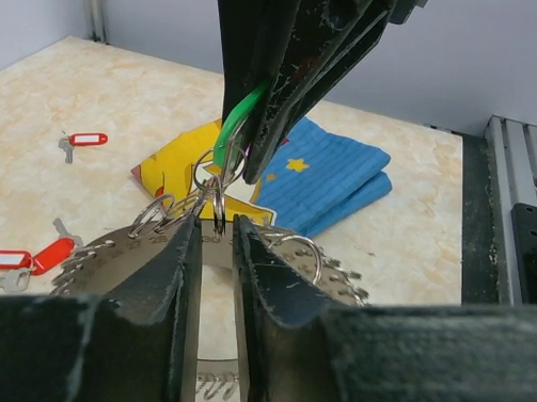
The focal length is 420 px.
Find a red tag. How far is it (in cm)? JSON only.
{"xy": [57, 252], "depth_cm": 39.6}
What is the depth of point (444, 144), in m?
0.574
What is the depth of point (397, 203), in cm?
47.8
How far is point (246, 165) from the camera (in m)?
0.151
